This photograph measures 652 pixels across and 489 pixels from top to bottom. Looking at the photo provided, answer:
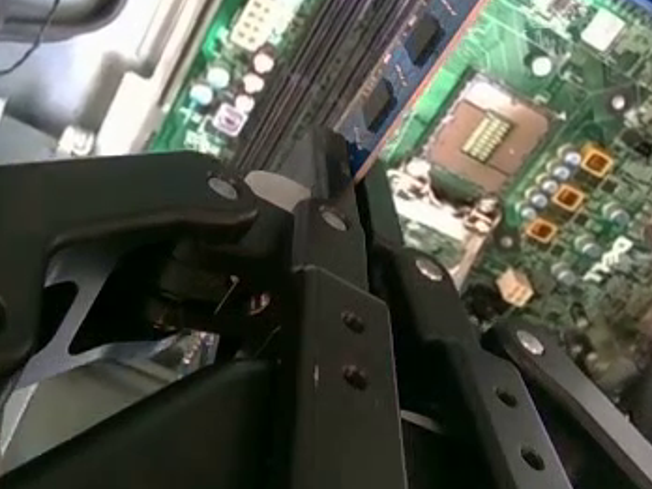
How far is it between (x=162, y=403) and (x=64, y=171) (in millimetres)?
34

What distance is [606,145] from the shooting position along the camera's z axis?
304 mm

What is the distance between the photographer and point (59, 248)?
0.271 ft

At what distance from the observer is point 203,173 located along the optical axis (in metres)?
0.112

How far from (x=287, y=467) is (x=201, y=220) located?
42 millimetres

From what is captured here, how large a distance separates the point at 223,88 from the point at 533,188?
0.135 meters

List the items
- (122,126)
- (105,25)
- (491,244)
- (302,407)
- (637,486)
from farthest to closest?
(491,244) → (122,126) → (105,25) → (637,486) → (302,407)

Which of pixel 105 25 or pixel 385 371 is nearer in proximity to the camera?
pixel 385 371

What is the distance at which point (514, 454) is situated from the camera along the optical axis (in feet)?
0.270

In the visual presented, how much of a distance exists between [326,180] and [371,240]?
0.016m

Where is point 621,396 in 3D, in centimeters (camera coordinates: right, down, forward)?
(12.0, 6.2, 30.9)

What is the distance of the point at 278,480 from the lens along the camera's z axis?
0.069 metres

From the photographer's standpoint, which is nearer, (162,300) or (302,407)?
(302,407)

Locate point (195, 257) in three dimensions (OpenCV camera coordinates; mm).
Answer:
(-19, 2, 105)

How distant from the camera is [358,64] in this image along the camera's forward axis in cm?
27.8

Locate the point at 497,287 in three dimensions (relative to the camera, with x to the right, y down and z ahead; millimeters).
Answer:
(78, 19, 340)

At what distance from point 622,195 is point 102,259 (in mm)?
275

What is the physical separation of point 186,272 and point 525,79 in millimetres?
218

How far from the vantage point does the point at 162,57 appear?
0.956 feet

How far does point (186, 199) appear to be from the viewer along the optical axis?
0.102 metres

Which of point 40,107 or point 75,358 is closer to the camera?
point 75,358

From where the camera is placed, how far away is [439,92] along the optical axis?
29.0 centimetres

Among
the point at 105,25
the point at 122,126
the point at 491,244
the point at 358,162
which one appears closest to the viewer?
the point at 358,162
